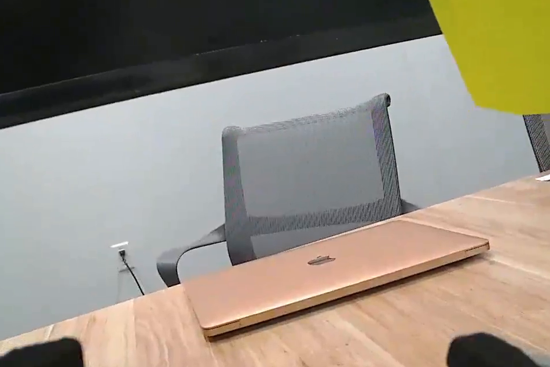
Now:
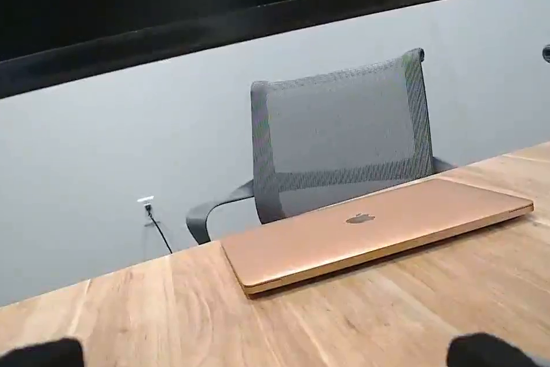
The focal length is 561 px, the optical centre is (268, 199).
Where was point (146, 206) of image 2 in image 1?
[121, 252]
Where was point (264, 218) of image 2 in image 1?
[235, 261]
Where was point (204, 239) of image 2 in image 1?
[173, 282]
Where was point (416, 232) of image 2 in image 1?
[374, 273]
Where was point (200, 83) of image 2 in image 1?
[174, 129]
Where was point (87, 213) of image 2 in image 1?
[60, 258]
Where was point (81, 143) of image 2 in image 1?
[55, 188]
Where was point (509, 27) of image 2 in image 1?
hidden
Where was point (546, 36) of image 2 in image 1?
hidden
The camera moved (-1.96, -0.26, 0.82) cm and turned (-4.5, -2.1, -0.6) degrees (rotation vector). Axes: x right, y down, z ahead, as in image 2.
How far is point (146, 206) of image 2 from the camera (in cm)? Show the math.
Match in image 1: (121, 252)
Lens distortion: small
With the camera's turn undone = (121, 252) rotated by (4.5, 2.1, 0.6) degrees = (143, 206)
Parallax in x = 143 - 146 = -3 px, too small to triangulate
Estimated depth ≈ 251.3 cm
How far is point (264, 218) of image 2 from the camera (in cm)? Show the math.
Match in image 1: (235, 261)
Lens distortion: small
With the camera's turn undone = (235, 261) rotated by (4.5, 2.1, 0.6) degrees = (255, 216)
Parallax in x = 255 - 264 = -9 px, too small to triangulate
Estimated depth ≈ 145.1 cm
